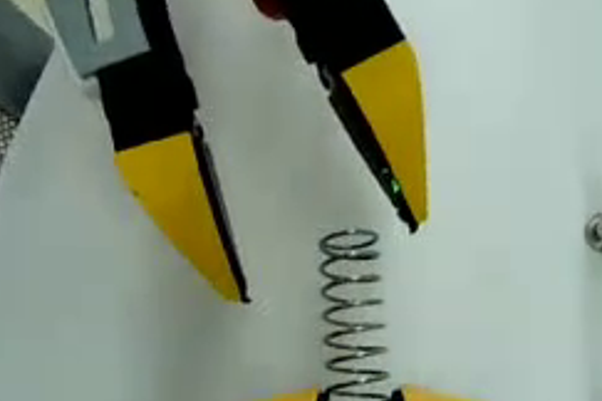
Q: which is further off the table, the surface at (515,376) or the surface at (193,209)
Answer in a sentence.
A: The surface at (193,209) is higher.
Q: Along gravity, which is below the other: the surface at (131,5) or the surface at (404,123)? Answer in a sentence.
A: It's the surface at (404,123).
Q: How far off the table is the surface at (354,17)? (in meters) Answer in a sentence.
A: Its height is 0.08 metres.
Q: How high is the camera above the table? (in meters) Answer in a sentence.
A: The camera is at 0.18 metres.
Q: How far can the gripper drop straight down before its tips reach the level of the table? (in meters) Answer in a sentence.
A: The drop is 0.05 metres.
